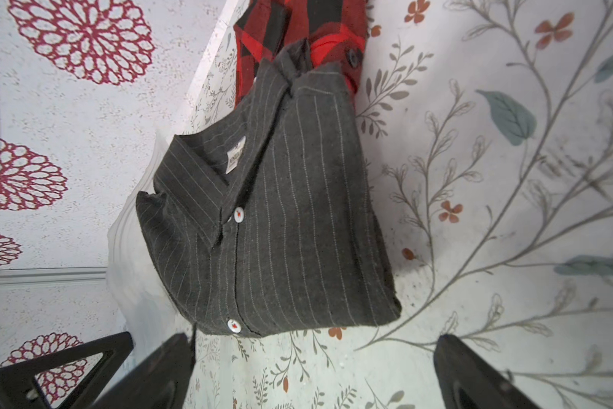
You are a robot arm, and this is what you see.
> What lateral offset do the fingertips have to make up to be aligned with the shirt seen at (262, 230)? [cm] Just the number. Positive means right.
-3.6
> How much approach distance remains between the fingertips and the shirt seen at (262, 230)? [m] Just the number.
0.084
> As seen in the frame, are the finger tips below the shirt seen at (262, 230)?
yes
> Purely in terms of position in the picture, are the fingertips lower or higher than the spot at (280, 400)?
higher
